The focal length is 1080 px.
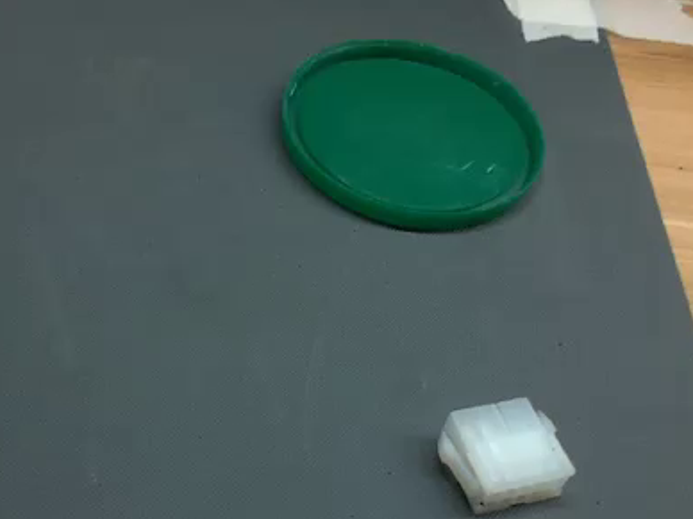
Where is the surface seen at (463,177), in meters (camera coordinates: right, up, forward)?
(0.038, 0.027, 0.357)

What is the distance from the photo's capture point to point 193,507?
25.7 cm

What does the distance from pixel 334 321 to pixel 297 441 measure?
0.043 meters

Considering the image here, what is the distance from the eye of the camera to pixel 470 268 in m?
0.333

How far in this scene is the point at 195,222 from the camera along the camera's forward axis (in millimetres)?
323

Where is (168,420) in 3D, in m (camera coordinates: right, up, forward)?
(-0.045, -0.041, 0.273)

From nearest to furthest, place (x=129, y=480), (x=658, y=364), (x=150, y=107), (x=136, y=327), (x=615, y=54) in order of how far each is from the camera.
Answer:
(x=129, y=480)
(x=136, y=327)
(x=658, y=364)
(x=150, y=107)
(x=615, y=54)

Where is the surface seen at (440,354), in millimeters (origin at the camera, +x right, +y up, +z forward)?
(26, -27, 307)

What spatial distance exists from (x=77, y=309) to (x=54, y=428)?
40 mm

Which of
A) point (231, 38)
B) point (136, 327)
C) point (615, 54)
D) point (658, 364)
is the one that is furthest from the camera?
point (615, 54)

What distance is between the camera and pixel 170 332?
292 mm

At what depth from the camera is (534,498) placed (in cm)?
27.5

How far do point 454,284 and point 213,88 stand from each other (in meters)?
0.110

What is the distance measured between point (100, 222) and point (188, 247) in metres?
0.027

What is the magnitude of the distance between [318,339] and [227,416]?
0.125 feet

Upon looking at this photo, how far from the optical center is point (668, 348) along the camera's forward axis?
0.327 metres

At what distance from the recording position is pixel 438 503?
10.71 inches

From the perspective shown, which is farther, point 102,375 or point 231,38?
point 231,38

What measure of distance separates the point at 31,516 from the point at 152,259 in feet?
0.291

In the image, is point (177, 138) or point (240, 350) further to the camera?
point (177, 138)

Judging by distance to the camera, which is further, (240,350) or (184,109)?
(184,109)

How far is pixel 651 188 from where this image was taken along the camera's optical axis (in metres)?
0.378

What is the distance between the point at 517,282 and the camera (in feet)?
1.092
